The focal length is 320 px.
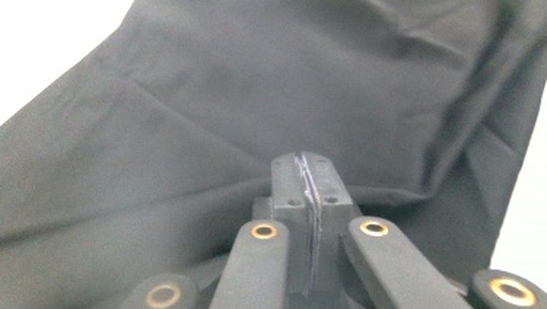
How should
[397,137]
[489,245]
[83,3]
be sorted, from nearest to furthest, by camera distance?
[489,245], [397,137], [83,3]

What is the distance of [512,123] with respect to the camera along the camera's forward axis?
15.8 centimetres

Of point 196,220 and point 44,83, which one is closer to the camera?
point 196,220

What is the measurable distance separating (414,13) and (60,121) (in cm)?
20.5

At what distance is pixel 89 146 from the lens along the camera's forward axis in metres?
0.15

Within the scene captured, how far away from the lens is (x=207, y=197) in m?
0.14

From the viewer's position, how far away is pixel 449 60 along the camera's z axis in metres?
0.18

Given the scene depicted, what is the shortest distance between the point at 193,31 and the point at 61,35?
0.09 m

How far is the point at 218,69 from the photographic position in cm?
17.0

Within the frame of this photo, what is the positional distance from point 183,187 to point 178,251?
0.03 metres

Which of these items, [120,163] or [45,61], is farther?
[45,61]

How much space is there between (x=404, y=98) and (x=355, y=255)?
12.4 cm

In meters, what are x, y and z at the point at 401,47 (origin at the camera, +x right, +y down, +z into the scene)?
(0.072, -0.060, 0.179)

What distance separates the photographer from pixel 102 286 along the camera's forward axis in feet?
0.39

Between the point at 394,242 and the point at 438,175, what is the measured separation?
0.10 meters

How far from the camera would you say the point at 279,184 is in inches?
3.60

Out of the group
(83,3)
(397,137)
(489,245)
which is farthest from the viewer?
(83,3)

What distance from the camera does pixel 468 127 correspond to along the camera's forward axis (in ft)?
0.53

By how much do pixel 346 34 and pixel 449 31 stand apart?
6.0 cm

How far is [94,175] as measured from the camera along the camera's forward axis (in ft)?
0.48

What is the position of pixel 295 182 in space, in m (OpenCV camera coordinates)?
(0.006, 0.008, 0.092)

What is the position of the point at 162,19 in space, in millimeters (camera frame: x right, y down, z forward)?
(-64, -79, 184)
